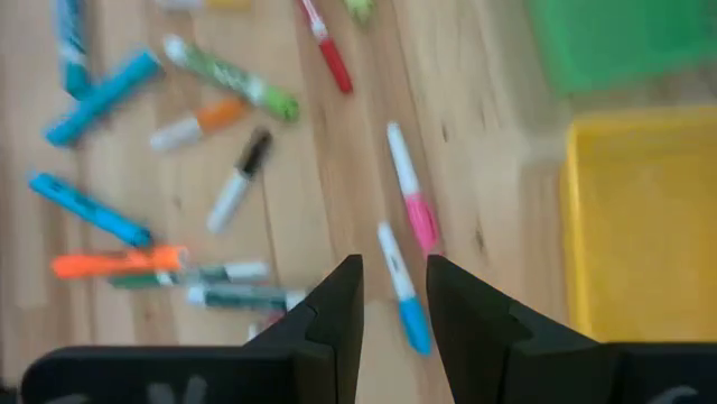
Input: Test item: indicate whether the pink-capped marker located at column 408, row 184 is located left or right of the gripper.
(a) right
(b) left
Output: a
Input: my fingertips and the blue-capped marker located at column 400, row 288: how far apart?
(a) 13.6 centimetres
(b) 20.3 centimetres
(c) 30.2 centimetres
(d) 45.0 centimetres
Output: a
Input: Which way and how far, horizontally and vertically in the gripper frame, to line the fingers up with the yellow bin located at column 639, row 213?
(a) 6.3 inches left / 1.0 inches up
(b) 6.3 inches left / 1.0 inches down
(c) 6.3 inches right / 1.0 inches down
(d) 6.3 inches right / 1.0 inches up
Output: c
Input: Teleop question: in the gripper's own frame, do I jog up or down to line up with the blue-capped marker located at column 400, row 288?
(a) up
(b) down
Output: b
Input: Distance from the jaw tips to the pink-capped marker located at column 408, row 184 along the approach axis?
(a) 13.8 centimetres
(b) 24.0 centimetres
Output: a
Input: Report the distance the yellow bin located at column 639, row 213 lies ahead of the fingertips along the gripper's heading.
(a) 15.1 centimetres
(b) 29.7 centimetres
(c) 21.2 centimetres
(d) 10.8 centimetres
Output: d
